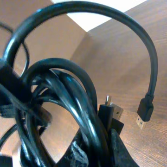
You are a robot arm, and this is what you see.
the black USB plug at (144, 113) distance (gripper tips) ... 7.5cm
